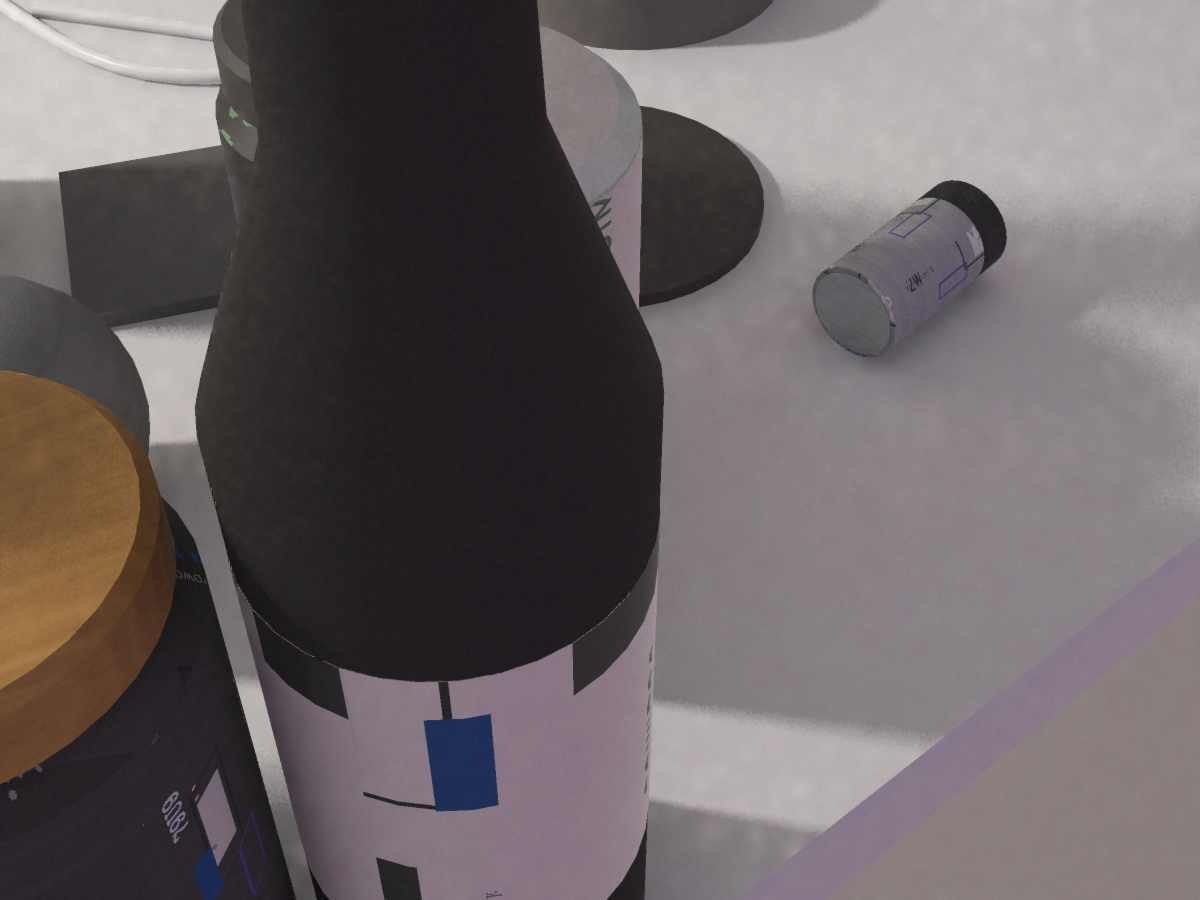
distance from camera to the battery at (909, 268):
40.0 cm
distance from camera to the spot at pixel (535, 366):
18.0 cm
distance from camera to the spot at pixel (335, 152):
16.3 cm
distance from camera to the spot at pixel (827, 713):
33.7 cm
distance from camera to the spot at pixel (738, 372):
40.9 cm
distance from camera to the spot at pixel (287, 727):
22.8 cm
